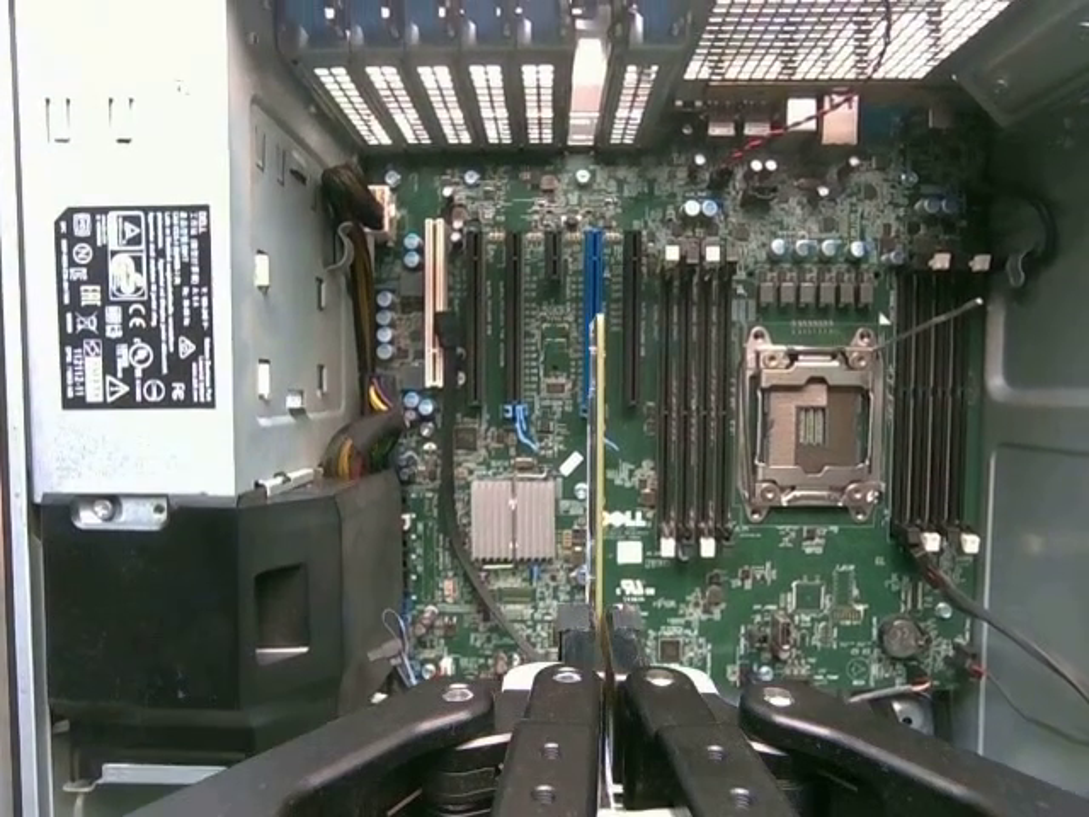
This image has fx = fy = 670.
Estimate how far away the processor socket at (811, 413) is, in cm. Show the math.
True size: about 8.3 cm
Edge pixels: (811, 348), (811, 506)
Size in the image = 506 - 348 = 158 px
Depth = focal length * true size / size in the image = 670 * 8.3 / 158 = 35.2 cm
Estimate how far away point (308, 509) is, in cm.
23.4
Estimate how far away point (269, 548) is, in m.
0.221
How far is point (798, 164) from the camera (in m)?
0.347
